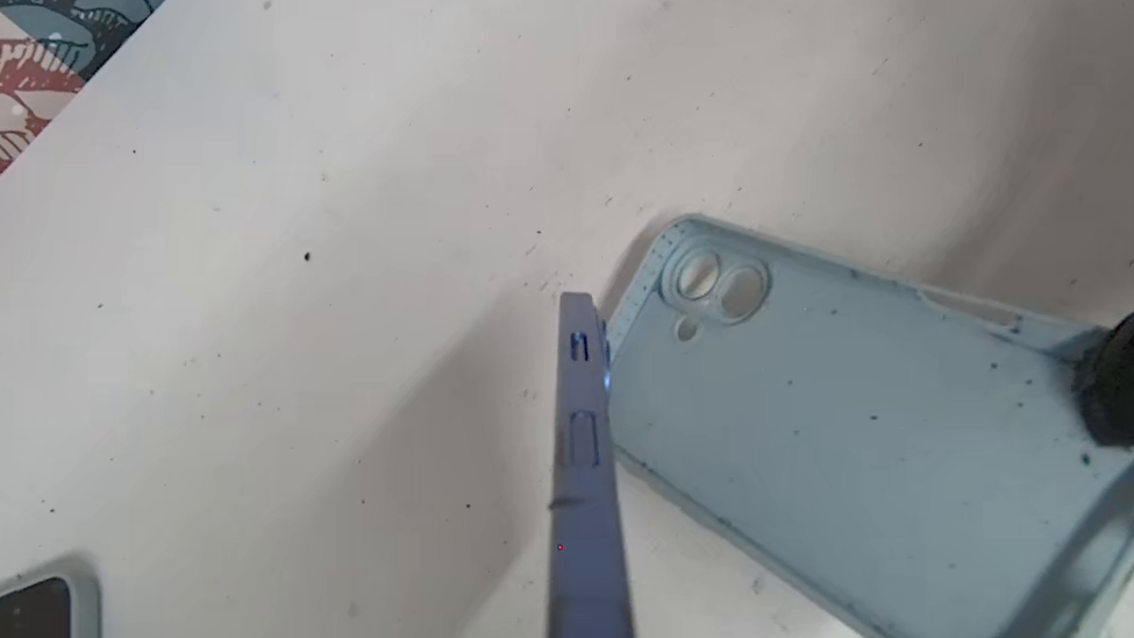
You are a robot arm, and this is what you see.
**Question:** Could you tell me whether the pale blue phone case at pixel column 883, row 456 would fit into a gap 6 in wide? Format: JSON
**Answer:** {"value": true}

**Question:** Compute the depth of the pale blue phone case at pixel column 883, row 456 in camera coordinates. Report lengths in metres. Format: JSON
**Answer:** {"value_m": 0.189}

